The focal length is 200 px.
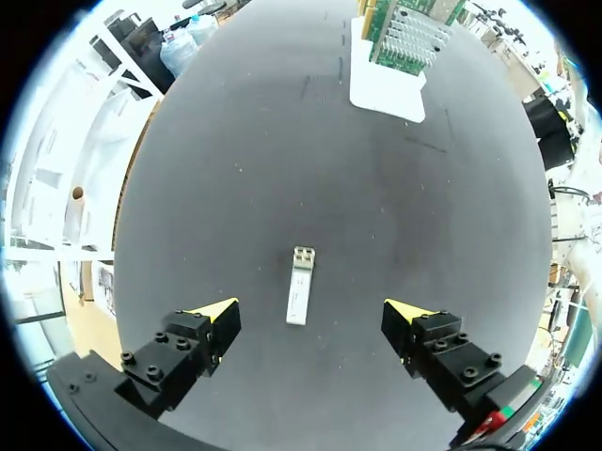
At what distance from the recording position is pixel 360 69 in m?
0.161

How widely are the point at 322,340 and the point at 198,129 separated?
0.223 meters

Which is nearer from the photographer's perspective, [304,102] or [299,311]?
[299,311]

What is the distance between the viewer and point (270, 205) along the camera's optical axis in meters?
0.149

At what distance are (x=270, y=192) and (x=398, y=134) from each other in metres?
0.128

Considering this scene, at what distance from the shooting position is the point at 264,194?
14.9 centimetres

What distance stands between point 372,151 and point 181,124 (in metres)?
0.196

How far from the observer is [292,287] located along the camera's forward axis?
0.136 metres

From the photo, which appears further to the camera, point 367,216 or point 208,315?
point 367,216

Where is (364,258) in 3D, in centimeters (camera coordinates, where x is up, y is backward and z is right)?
(-2.2, -14.6, 4.1)

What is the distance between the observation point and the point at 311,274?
0.138 m

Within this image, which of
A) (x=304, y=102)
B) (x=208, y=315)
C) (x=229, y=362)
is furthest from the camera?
(x=304, y=102)

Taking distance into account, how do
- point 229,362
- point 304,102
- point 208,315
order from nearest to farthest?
point 208,315 → point 229,362 → point 304,102

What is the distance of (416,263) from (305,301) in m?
0.095

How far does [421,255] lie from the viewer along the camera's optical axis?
147 millimetres

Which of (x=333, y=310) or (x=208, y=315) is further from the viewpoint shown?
(x=333, y=310)

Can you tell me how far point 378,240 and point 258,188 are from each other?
0.336 feet

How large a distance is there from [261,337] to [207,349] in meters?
0.084

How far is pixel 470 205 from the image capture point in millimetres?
153

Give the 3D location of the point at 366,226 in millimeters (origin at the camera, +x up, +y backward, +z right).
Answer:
(2, -149, 43)

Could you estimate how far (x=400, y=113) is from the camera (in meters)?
0.158

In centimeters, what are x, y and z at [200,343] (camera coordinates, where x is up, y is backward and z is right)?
(-4.5, -6.0, -4.3)

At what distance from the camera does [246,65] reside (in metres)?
0.163
